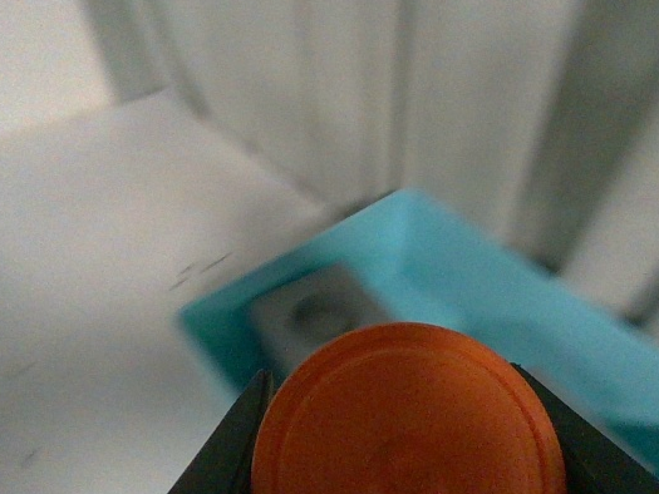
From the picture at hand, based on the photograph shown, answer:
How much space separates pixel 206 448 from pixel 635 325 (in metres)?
0.351

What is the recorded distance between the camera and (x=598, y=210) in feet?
1.009

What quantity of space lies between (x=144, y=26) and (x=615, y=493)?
0.743 m

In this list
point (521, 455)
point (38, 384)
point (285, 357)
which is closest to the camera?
point (521, 455)

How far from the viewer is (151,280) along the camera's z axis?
19.06 inches

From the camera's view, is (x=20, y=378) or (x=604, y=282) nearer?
(x=604, y=282)

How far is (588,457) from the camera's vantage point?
6.9cm

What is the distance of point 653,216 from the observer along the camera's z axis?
0.285 meters

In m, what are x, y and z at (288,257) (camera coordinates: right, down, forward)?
(-0.030, 0.008, 0.365)

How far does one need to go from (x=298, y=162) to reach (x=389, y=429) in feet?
1.625

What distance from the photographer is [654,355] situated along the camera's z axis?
30.0 cm

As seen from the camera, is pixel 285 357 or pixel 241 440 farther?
pixel 285 357

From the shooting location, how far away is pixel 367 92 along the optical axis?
0.410 meters

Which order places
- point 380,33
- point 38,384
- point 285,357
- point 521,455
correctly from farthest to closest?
point 38,384 > point 380,33 > point 285,357 > point 521,455

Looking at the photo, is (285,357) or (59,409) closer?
(285,357)

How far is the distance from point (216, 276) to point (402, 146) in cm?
21.6

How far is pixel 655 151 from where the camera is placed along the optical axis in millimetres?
261

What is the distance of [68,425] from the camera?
37.5cm

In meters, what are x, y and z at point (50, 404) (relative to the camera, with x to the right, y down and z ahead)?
(-0.222, 0.125, 0.388)

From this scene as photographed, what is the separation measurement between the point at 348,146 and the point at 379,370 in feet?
1.333

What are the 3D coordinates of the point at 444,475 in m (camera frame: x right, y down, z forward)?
(0.017, 0.034, 0.072)

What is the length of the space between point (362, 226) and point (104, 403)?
0.816 ft

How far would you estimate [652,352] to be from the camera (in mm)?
301
